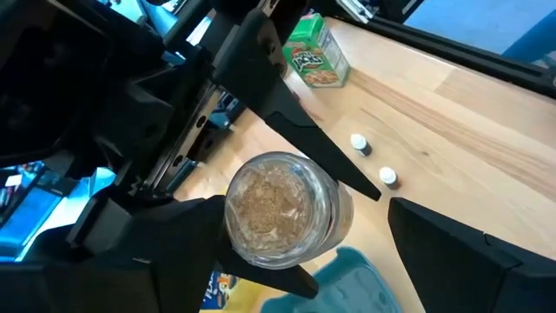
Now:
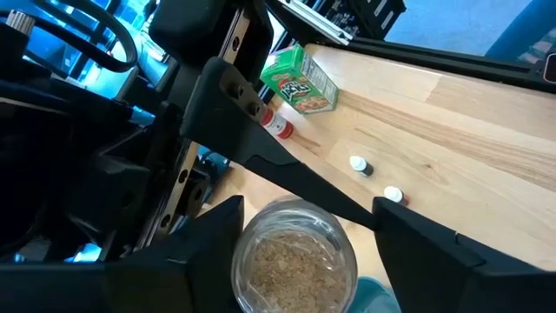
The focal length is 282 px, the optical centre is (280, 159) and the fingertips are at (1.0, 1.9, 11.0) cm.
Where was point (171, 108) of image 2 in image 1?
[204, 52]
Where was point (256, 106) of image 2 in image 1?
[281, 67]
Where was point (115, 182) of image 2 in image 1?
[144, 111]
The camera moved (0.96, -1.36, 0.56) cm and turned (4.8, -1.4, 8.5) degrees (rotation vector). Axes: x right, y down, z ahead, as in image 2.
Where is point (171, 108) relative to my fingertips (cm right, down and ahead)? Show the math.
In image 1: (204, 52)
Lens distortion: small
Corrected for the turn = (204, 52) rotated by (-4.8, 1.4, -8.5) degrees = (200, 90)
Shift in x = 200 - 171 = 29 px
Pixels from centre = 200 - 280 = -80 px
Depth = (focal length · move right - pixels from centre · move ahead) / shift = (282 · 0.96 - (-80) · 0.56) / 29 = (270.72 - (-44.8)) / 29 = 315.52 / 29 = 10.9 cm
Right of the camera = (x - centre x) · depth / focal length = (171 - 280) · 10.9 / 282 = -4.2 cm
Down from the camera = (y - centre y) · depth / focal length = (108 - 159) · 10.9 / 282 = -2.0 cm
From the fingertips = (right, down, depth) - fingertips = (-4.2, -2.0, 10.9) - (1.0, 1.9, 11.0) = (-5.2, -3.9, -0.1) cm
Would the fingertips close on that exact spot? no
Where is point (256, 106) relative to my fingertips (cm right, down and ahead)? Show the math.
In image 1: (281, 67)
Lens distortion: small
Corrected for the turn = (281, 67) rotated by (-4.8, 1.4, -8.5) degrees = (276, 93)
Shift in x = 276 - 256 = 20 px
Pixels from centre = 276 - 280 = -4 px
Depth = (focal length · move right - pixels from centre · move ahead) / shift = (282 · 0.96 - (-4) · 0.56) / 20 = (270.72 - (-2.24)) / 20 = 272.96 / 20 = 13.6 cm
Right of the camera = (x - centre x) · depth / focal length = (256 - 280) · 13.6 / 282 = -1.2 cm
Down from the camera = (y - centre y) · depth / focal length = (106 - 159) · 13.6 / 282 = -2.6 cm
From the fingertips = (right, down, depth) - fingertips = (-1.2, -2.6, 13.6) - (1.0, 1.9, 11.0) = (-2.2, -4.5, 2.6) cm
Would the fingertips close on that exact spot? no
